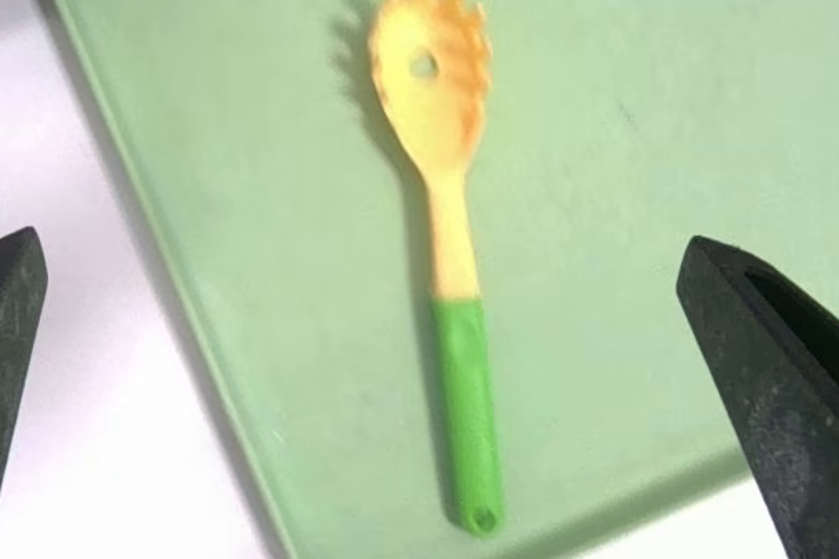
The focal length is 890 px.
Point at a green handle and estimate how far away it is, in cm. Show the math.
Pixel: (456, 311)
Edge pixels: (457, 301), (482, 536)
Apparent span = √((482 - 457)² + (536 - 301)²) = 236 px
Physical span ≈ 7.6 cm
Depth = focal length × physical span / apparent span = 890 × 7.6 / 236 = 28.7 cm
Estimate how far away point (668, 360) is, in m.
0.294
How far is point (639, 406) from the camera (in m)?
0.293
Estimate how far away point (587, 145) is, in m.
0.293
